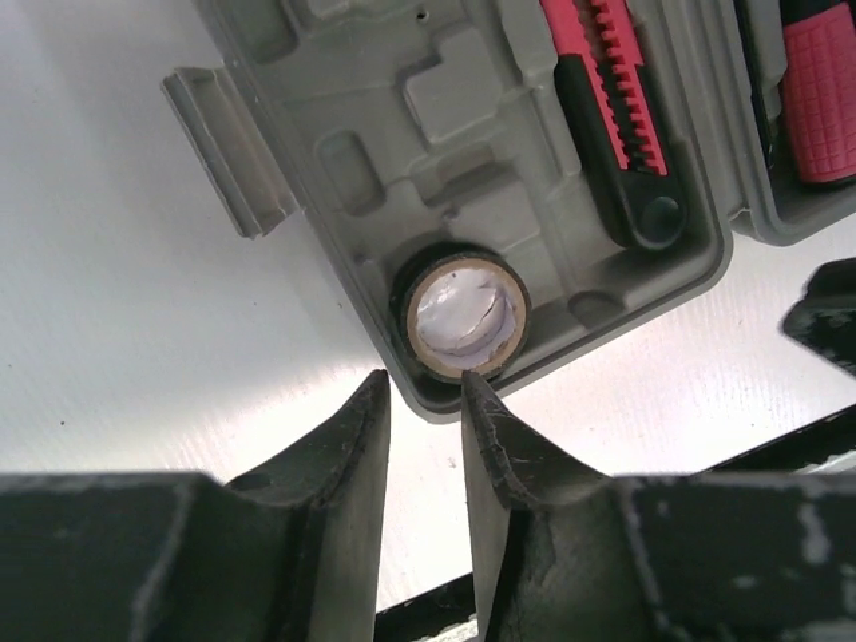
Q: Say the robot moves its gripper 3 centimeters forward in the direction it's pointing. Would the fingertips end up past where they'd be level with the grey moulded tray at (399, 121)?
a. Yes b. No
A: b
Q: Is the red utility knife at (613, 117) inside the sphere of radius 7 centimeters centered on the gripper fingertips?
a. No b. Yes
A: a
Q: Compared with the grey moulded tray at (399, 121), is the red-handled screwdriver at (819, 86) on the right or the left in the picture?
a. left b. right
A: b
